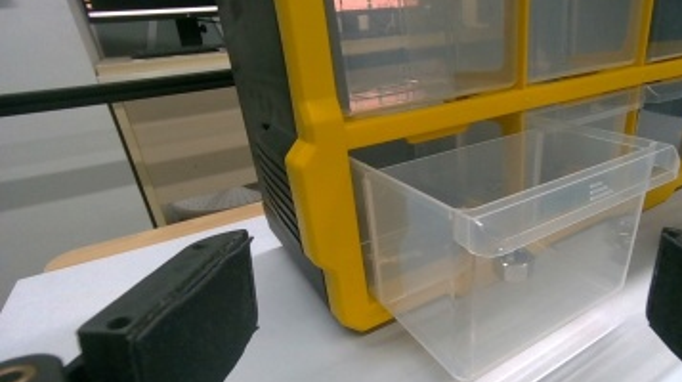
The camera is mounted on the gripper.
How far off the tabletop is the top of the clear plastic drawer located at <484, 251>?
~10.3 centimetres

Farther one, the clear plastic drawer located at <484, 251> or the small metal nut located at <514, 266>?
the small metal nut

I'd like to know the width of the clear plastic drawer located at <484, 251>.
~13.3 centimetres

